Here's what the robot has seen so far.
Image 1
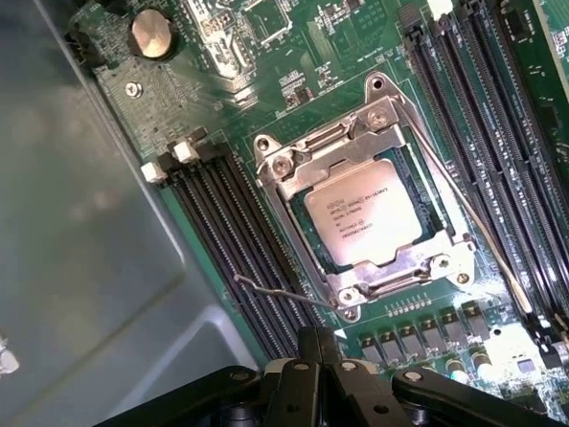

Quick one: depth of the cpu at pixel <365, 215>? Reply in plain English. The cpu at pixel <365, 215> lies at roughly 16.6 cm from the camera.
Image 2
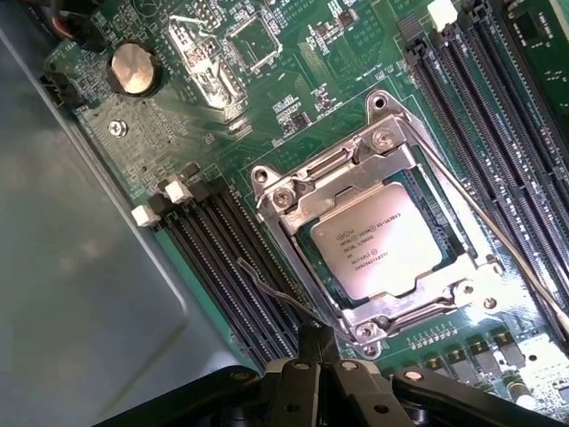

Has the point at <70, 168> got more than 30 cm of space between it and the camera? No
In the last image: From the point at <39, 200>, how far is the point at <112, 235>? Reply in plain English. The distance separating the point at <39, 200> and the point at <112, 235> is roughly 3.2 cm.
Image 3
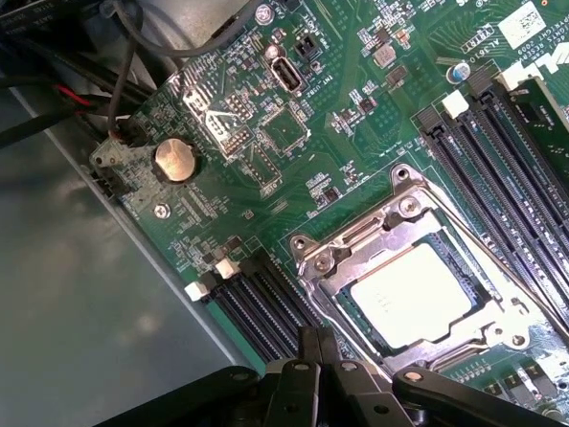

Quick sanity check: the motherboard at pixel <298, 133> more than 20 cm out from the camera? No
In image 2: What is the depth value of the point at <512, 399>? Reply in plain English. Measured from the camera, the point at <512, 399> is 16.0 cm away.
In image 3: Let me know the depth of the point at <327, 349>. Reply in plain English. The camera sees the point at <327, 349> at a depth of 12.3 cm.
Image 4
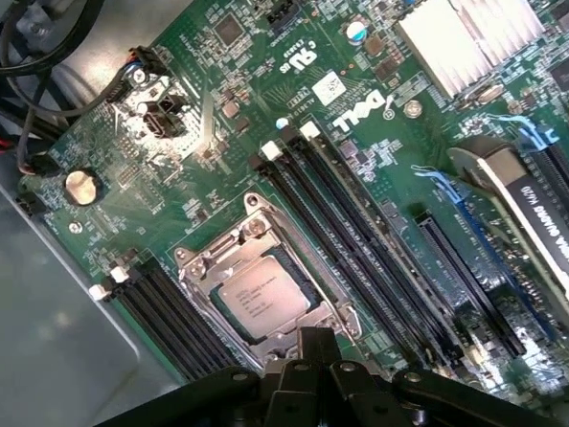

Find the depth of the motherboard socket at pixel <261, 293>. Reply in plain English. The motherboard socket at pixel <261, 293> appears at a camera distance of 21.1 cm.
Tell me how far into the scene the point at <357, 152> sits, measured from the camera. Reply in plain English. The point at <357, 152> lies at roughly 19.2 cm from the camera.
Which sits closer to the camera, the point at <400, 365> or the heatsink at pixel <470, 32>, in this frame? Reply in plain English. Measured from the camera, the closer of the point at <400, 365> and the heatsink at pixel <470, 32> is the heatsink at pixel <470, 32>.
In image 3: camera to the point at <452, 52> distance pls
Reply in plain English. The distance between the lens and the point at <452, 52> is 14.9 cm.
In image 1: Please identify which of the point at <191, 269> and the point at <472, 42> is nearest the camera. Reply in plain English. Of the point at <191, 269> and the point at <472, 42>, the one in front from the camera's view is the point at <472, 42>.
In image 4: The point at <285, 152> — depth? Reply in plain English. The distance between the lens and the point at <285, 152> is 19.0 cm.
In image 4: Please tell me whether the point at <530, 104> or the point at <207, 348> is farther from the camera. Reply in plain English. Out of the point at <530, 104> and the point at <207, 348>, the one further from the camera is the point at <207, 348>.
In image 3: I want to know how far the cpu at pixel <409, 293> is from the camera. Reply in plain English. Along the camera's viewing axis, the cpu at pixel <409, 293> is 16.7 cm out.
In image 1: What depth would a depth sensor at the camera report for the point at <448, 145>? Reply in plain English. The depth of the point at <448, 145> is 15.5 cm.
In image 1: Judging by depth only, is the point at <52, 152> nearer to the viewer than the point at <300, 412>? No
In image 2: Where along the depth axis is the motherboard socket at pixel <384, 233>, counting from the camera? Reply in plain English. Seen from the camera, the motherboard socket at pixel <384, 233> lies at a depth of 15.0 cm.
